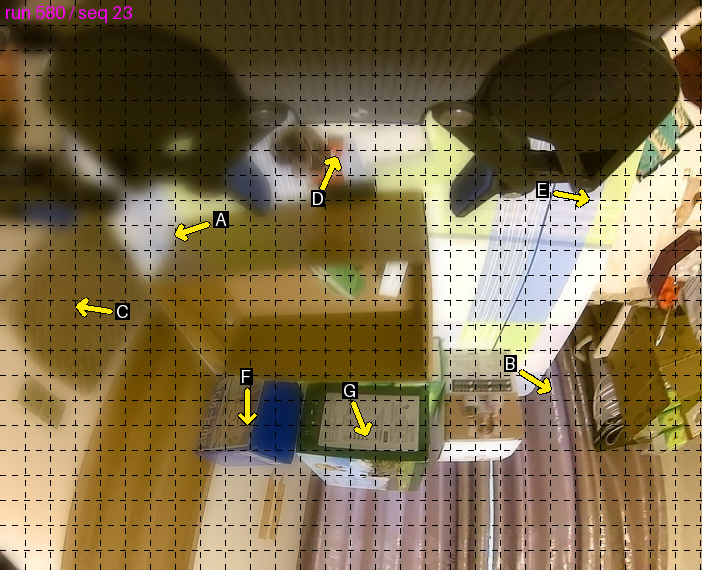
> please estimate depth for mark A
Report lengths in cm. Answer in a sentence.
From the viewpoint of this photo, mark A is 44.9 cm away.
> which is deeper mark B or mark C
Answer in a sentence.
Checking mark B against mark C, the farther from the camera turns out to be mark B.
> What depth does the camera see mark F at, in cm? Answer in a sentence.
The estimated depth of mark F from the camera is 52.0 cm.
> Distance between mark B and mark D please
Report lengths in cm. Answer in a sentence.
In the real scene, mark B and mark D are separated by 161.0 cm, point to point.
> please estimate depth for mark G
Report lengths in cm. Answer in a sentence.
The depth of mark G is 46.2 cm.
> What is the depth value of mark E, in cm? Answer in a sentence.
The photo places mark E at a depth of 33.1 cm.
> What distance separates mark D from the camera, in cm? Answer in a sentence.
The estimated depth of mark D from the camera is 33.1 cm.
